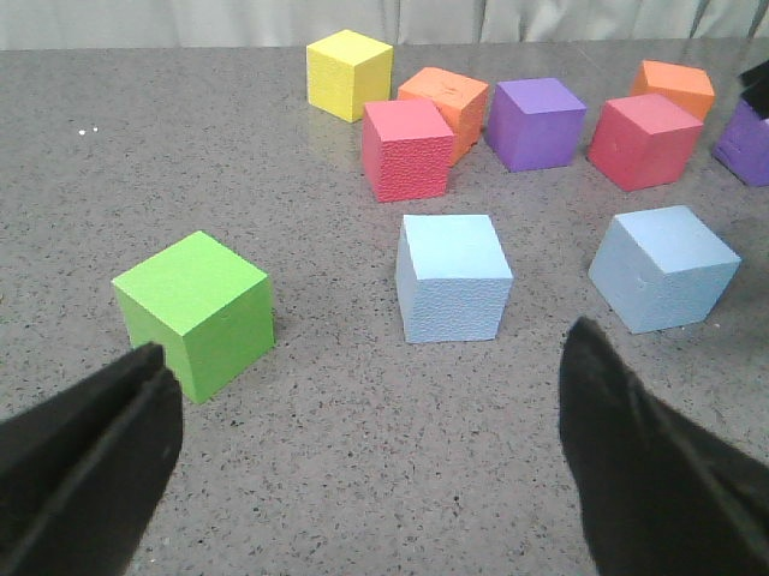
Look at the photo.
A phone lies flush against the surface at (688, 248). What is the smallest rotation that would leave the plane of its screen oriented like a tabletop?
About 0 degrees.

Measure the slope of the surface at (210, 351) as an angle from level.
About 89 degrees.

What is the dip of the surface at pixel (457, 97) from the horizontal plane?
About 2 degrees.

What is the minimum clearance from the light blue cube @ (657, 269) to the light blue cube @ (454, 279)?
About 0.085 m.

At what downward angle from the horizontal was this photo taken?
About 45 degrees.

